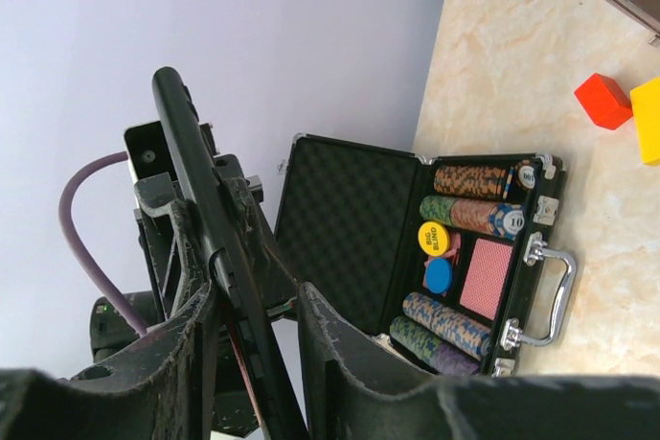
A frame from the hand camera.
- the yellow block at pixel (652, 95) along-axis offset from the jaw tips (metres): 0.247
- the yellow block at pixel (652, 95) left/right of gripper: right
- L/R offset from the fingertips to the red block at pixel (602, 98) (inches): 12.8 to the right
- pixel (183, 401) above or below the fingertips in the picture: below
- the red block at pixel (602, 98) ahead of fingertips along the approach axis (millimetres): 273
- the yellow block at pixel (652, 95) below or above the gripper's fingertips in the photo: above
